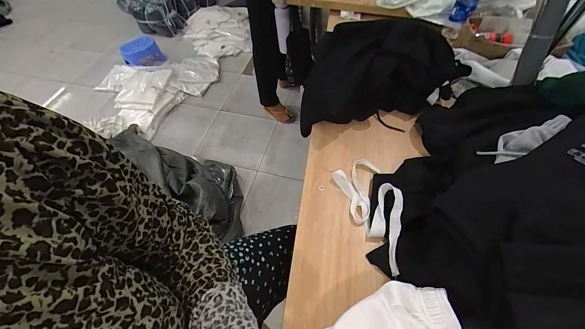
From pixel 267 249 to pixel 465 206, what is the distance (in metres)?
0.378

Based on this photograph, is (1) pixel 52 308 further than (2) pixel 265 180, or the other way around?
(2) pixel 265 180

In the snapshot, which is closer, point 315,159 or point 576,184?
point 576,184

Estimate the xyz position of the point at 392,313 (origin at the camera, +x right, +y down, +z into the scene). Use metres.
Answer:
(0.145, 0.215, 0.385)

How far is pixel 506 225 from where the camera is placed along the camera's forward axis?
34.9 centimetres

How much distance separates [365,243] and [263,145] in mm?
1105

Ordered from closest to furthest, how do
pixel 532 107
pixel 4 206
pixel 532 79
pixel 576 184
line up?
pixel 4 206, pixel 576 184, pixel 532 107, pixel 532 79

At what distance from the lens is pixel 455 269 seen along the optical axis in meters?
0.370

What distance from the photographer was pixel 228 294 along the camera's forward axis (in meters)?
0.285

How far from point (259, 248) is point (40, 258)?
438 millimetres

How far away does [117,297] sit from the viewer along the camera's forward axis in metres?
0.197

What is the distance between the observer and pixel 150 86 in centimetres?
163.6

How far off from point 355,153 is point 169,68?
161.4cm

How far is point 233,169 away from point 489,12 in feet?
3.905

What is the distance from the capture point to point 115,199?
0.656 feet

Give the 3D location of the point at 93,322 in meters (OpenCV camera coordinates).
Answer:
(-0.138, 0.109, 0.185)

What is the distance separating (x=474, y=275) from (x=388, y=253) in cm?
13.7

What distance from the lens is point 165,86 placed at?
165.2 cm

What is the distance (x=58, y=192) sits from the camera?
177mm

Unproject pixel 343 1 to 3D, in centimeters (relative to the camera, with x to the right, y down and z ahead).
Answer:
(19.0, -60.3, 98.4)

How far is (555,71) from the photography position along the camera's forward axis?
648mm

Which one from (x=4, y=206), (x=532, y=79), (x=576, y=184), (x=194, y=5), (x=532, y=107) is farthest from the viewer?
(x=194, y=5)

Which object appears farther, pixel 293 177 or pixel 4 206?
pixel 293 177
